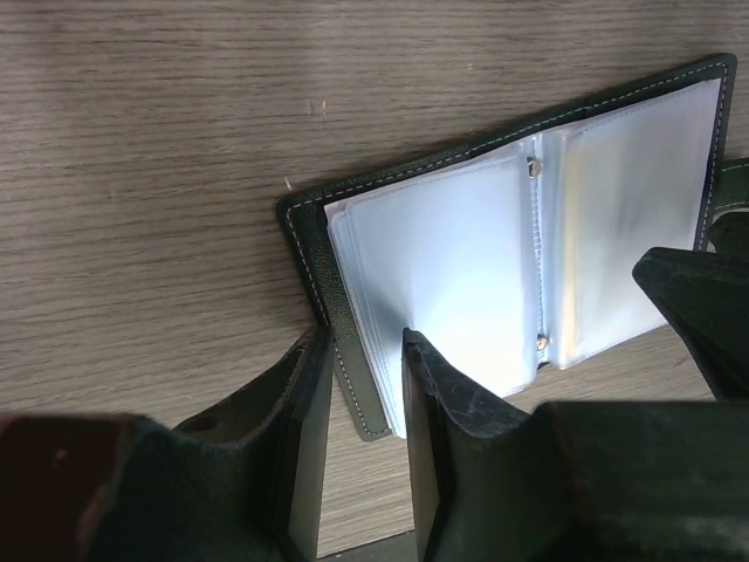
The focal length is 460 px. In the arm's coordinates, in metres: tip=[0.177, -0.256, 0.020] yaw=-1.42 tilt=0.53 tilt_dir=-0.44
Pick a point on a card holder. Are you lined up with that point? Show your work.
Card holder: at (495, 246)
Going straight down, the gripper lands at: (363, 336)
Gap right in the picture ≈ 0.045 m
Gap up in the picture ≈ 0.026 m
Picture right, in the arm's axes = (cos(yaw), sin(yaw)) = (cos(-1.42), sin(-1.42)) = (0.150, -0.989)
Picture up, in the arm's axes = (-sin(yaw), cos(yaw)) = (0.989, 0.150)
Move = gap right × picture right + gap up × picture up = 0.045 × (0.150, -0.989) + 0.026 × (0.989, 0.150) = (0.032, -0.041) m
Target = tip + move = (0.177, -0.256) + (0.032, -0.041) = (0.209, -0.297) m
Length of the move = √(0.032² + (-0.041)²) = 0.052 m
Lined up (within 0.02 m)? 0.052 ≥ 0.02, so no
